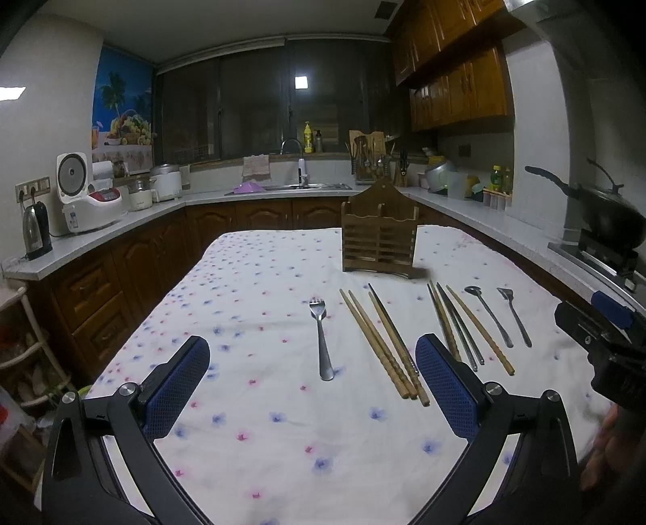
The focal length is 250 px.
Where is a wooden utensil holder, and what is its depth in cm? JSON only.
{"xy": [379, 238], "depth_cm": 45.8}
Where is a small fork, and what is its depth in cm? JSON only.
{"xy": [514, 318], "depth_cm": 30.2}
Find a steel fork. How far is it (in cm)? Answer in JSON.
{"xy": [321, 335], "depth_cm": 31.6}
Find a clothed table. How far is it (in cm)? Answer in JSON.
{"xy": [263, 283], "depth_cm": 45.6}
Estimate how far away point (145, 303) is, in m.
1.05
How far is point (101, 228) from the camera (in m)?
0.86
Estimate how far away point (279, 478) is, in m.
0.14
